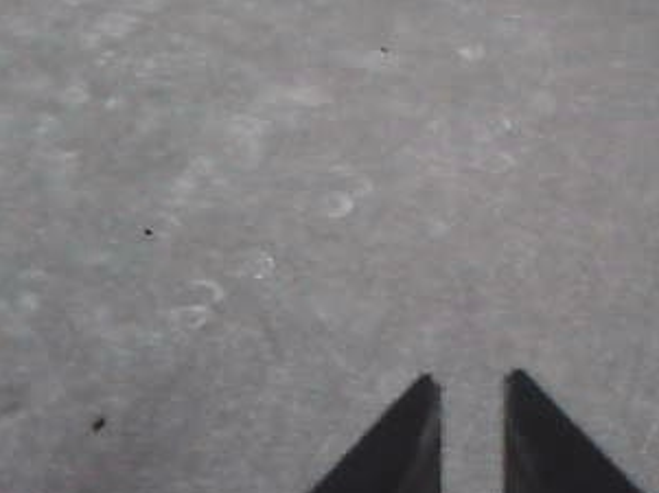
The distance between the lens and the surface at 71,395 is 11.1 in.
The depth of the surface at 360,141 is 15.3 in.
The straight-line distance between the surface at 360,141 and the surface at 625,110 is 4.8 in.
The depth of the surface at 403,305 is 12.3 in.
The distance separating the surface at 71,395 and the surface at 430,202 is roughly 5.5 in.
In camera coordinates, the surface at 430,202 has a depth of 14.1 in.
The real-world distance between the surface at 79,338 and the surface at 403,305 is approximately 3.7 in.
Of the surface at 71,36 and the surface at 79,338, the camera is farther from the surface at 71,36.
